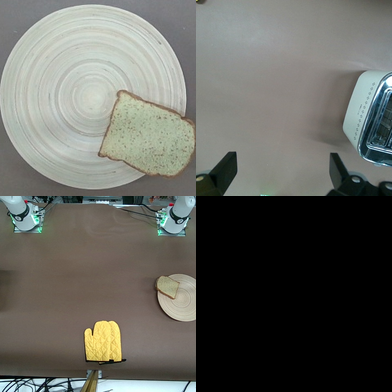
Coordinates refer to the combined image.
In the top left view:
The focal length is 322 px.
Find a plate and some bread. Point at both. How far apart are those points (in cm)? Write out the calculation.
Plate: at (69, 92), depth ≈ 54.1 cm
Bread: at (149, 136), depth ≈ 50.8 cm
Gap across the image ≈ 14.6 cm
Depth gap = 54.1 - 50.8 = 3.3 cm
Total distance = sqrt(gap across the image^2 + depth gap^2) = sqrt(14.6^2 + 3.3^2) = 15.0 cm
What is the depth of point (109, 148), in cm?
52.4
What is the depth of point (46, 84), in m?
0.54
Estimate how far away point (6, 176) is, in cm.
56.9
